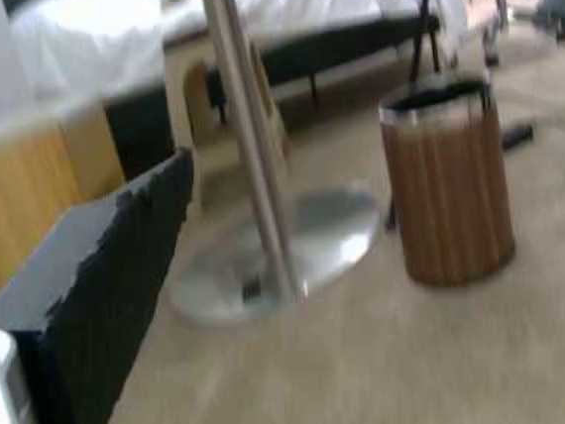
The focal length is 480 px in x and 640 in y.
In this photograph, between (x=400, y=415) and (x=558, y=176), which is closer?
(x=400, y=415)

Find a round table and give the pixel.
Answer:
[232,79]

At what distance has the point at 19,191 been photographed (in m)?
1.066

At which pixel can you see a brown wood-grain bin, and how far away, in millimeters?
[446,182], 852 millimeters

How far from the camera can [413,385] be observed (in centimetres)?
71.2

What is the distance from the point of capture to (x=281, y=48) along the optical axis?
7.748ft

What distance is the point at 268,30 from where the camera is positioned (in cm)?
234.4

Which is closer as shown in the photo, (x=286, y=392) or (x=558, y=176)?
(x=286, y=392)

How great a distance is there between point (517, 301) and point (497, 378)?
0.531ft

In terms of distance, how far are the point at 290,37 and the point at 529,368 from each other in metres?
1.907

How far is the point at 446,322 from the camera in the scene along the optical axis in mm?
803

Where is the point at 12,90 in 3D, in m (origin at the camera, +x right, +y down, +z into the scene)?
(-0.833, -0.289, 1.627)

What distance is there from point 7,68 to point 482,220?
148.2cm

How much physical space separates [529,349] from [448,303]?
0.574 feet

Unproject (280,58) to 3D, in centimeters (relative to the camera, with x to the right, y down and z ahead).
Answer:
(-0.8, -56.9, 237.3)

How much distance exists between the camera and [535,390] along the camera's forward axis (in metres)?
0.622

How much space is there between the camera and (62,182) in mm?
1081

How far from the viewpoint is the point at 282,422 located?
0.742 metres
